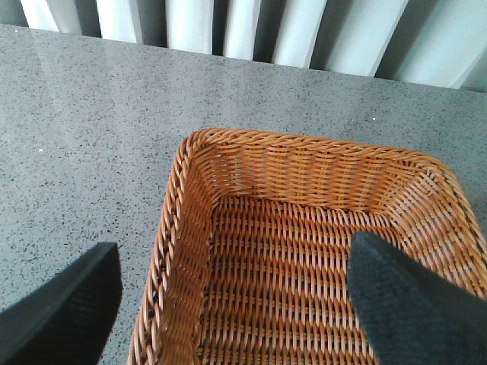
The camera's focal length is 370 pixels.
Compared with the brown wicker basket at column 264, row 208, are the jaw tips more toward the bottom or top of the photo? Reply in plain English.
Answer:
The jaw tips are closer to the bottom edge than the brown wicker basket at column 264, row 208.
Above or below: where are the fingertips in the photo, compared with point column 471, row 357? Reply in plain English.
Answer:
The fingertips appear above point column 471, row 357 in the photo.
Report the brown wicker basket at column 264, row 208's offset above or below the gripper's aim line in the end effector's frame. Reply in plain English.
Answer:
For the arm to point straight at the brown wicker basket at column 264, row 208, its up/down shift in the end effector's frame is 84 mm down.
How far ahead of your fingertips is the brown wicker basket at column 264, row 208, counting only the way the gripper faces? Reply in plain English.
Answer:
For the fingertips to be even with the brown wicker basket at column 264, row 208, the arm must advance 211 mm.
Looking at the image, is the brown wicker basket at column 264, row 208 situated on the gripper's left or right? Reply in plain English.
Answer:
To reach the brown wicker basket at column 264, row 208, the hand has to go right.
